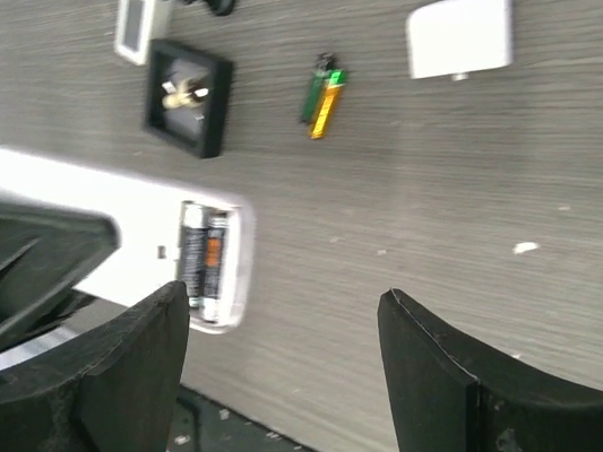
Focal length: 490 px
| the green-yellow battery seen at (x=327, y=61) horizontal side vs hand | Right. |
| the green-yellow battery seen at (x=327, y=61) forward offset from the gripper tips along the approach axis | 18.3 cm. |
